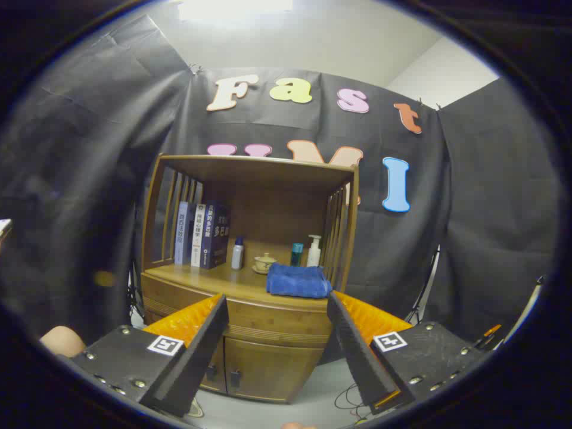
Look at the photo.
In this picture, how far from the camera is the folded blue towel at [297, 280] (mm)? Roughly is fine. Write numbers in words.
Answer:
Four hundred ninety-nine millimetres.
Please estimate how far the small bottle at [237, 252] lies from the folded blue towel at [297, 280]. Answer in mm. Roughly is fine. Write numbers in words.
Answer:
Three hundred ten millimetres.
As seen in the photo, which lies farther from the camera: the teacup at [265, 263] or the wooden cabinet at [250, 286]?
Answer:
The teacup.
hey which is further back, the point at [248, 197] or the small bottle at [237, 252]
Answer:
The point at [248, 197].
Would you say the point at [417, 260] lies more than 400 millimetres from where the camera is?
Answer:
Yes.
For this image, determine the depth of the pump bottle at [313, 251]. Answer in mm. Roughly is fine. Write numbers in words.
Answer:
Seven hundred thirty-two millimetres.
